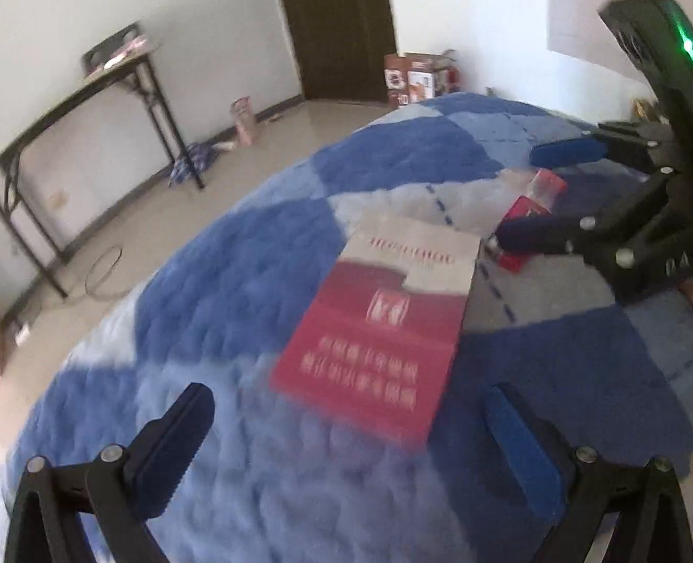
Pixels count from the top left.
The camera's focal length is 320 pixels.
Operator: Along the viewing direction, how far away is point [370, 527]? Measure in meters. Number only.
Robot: 0.089
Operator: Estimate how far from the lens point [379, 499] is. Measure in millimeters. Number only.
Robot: 96
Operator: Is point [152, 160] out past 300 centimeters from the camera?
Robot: No.
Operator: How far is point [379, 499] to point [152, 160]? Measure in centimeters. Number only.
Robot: 184.2
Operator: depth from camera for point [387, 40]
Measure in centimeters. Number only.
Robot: 125.8
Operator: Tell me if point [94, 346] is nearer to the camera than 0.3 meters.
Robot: Yes.
